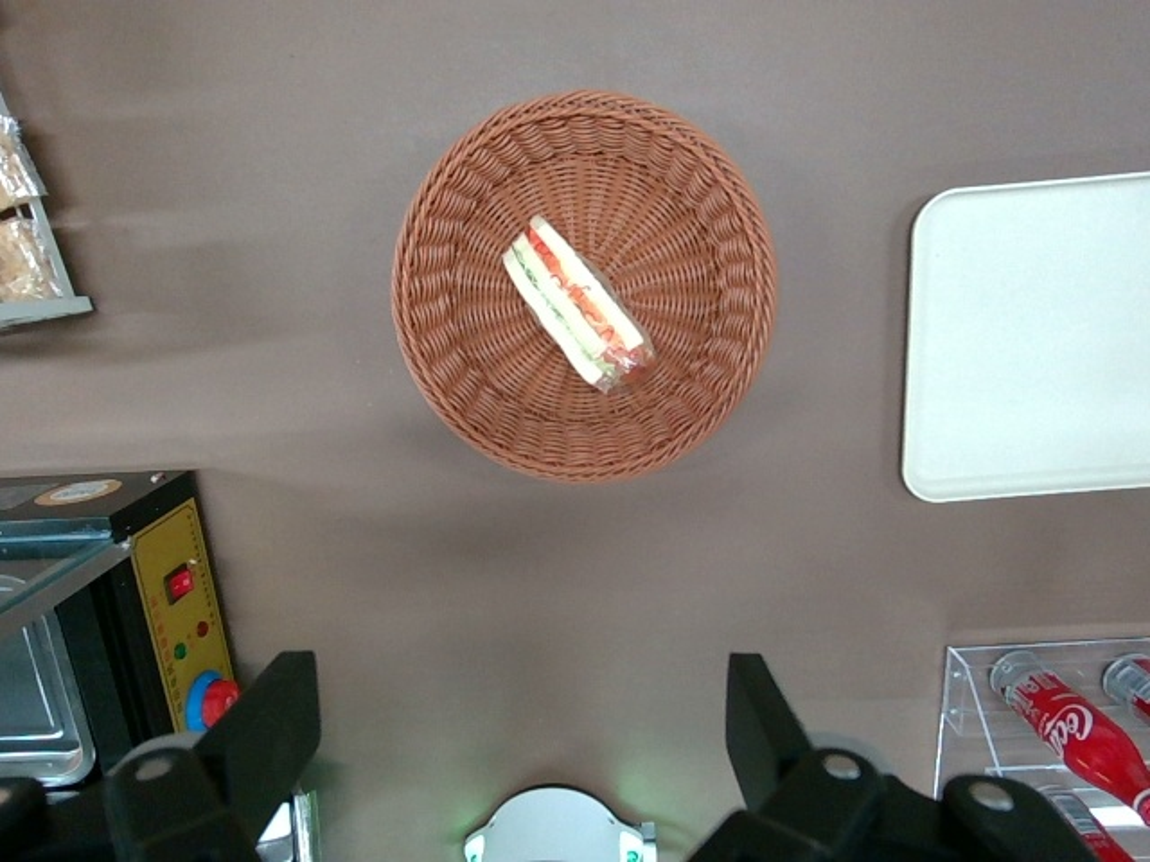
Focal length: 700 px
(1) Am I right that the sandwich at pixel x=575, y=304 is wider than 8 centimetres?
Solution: nope
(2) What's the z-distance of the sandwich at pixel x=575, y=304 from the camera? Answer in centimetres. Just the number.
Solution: 49.4
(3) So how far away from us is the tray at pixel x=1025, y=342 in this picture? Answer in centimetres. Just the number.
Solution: 58.7
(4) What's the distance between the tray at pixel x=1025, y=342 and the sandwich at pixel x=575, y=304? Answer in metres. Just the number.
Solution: 0.392
